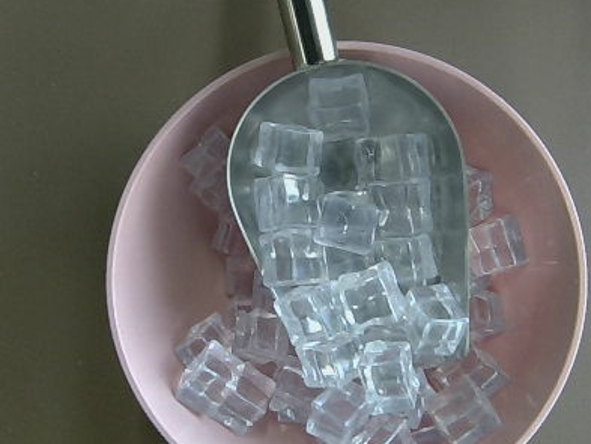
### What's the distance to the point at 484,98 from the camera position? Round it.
30 cm

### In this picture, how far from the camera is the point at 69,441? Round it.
38 cm

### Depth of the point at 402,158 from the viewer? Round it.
30 cm

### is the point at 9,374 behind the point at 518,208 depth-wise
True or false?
true

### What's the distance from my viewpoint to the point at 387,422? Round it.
30 cm

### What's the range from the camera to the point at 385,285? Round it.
29 cm

